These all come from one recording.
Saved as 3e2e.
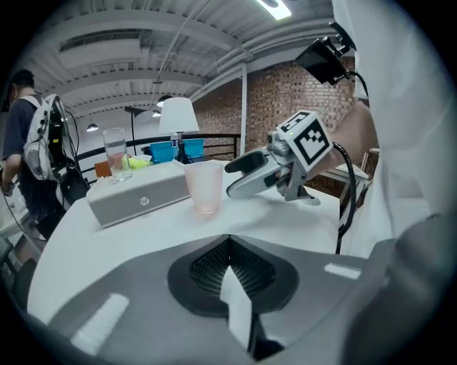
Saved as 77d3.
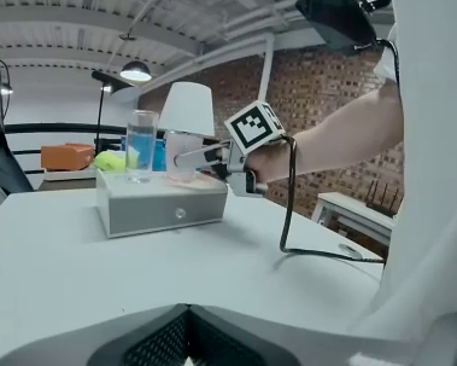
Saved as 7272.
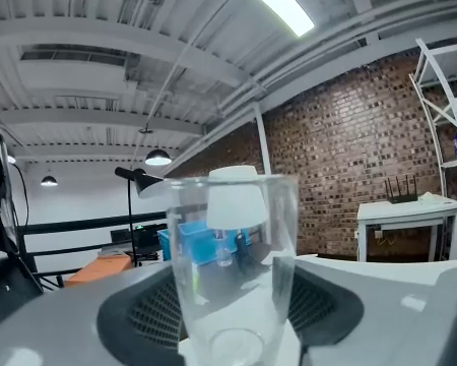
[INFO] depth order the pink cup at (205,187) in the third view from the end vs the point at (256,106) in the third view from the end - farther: the point at (256,106) in the third view from the end
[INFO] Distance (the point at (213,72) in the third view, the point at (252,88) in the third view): 71.3 cm
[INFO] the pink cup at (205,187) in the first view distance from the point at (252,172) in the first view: 8.7 cm
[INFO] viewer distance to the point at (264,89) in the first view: 162.9 cm
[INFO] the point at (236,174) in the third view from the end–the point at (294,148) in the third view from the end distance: 32.1 cm
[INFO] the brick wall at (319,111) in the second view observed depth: 202.8 cm
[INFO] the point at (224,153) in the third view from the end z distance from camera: 262.0 cm
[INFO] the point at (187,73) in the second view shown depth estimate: 381.0 cm
